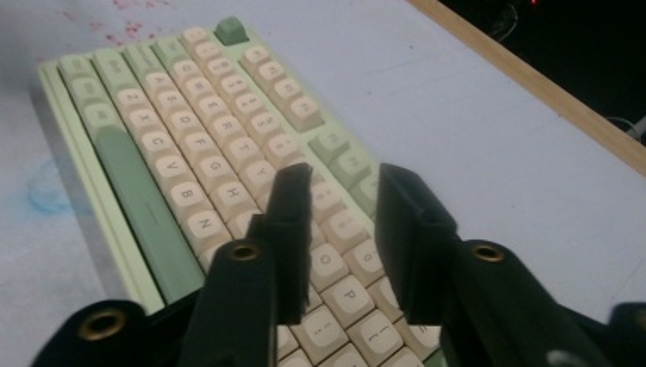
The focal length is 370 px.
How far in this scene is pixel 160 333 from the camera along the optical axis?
63 mm

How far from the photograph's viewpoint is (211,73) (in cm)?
23.0

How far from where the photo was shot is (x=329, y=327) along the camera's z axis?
14.8 centimetres

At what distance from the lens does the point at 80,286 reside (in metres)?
0.164

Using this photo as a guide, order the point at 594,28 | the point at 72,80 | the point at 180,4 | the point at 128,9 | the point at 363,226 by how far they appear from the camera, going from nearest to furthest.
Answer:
the point at 363,226 → the point at 72,80 → the point at 128,9 → the point at 180,4 → the point at 594,28

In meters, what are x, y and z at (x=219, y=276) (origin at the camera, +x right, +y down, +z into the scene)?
(-0.018, 0.016, 0.065)

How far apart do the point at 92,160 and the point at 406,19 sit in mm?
358

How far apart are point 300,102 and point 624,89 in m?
1.624

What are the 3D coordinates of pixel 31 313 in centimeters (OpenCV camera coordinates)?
(-12.4, 5.5, 15.3)

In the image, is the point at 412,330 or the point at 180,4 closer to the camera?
the point at 412,330

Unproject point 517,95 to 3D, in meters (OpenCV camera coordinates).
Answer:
(0.190, -0.085, 0.363)

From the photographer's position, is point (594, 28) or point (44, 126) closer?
point (44, 126)

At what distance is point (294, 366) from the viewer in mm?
137

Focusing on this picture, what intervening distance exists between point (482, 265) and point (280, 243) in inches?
1.53

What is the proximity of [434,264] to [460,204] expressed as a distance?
0.189 metres

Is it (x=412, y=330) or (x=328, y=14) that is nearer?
(x=412, y=330)

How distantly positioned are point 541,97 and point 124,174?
0.405m

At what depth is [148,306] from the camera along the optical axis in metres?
0.146

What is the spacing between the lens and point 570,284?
23.1cm

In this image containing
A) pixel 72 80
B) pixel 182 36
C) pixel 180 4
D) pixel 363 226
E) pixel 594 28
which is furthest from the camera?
pixel 594 28

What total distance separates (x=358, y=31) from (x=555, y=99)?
226mm

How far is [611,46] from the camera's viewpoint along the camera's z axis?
4.576 ft

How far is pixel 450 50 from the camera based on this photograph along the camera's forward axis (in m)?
0.391
